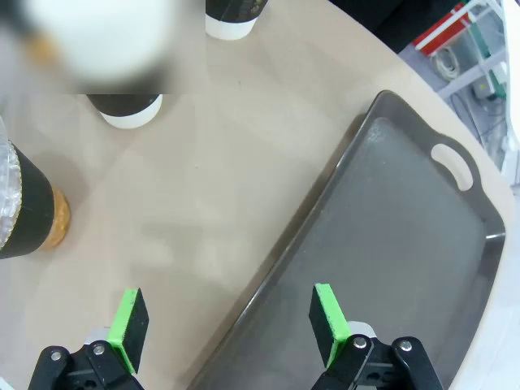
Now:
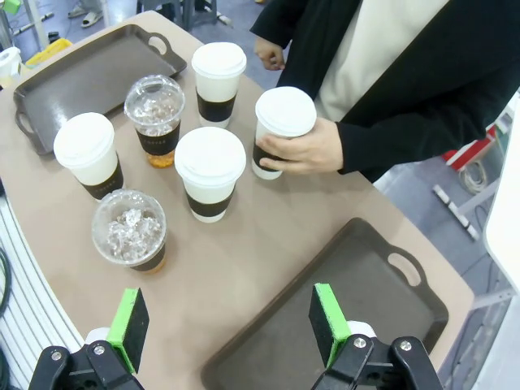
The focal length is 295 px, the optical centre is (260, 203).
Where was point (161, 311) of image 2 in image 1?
[87, 311]
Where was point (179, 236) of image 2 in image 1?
[87, 165]
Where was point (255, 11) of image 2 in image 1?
out of view
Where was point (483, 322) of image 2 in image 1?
hidden
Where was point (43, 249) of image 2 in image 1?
out of view
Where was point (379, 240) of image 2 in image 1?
[419, 125]
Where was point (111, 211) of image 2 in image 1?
out of view
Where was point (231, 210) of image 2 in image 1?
[174, 99]
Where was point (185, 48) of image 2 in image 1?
out of view
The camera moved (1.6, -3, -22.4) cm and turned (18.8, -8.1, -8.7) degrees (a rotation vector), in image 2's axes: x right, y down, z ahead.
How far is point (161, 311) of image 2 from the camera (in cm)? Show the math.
Match in image 1: (87, 311)
Lens distortion: too large to triangulate
Depth by eye ≈ 41.5 cm
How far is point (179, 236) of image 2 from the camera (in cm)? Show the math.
Match in image 1: (87, 165)
Lens distortion: too large to triangulate
Depth by eye ≈ 47.0 cm
